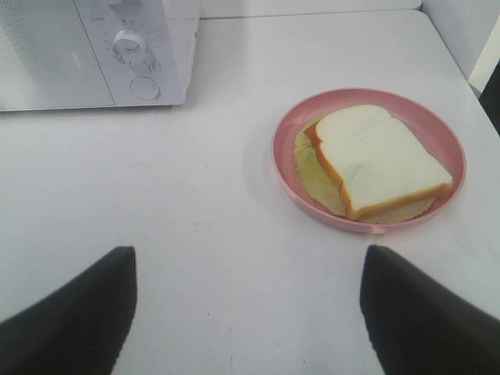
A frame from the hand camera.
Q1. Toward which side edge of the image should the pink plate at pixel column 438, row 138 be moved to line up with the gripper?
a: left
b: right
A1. a

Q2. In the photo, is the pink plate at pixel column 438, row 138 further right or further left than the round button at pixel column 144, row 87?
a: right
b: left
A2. a

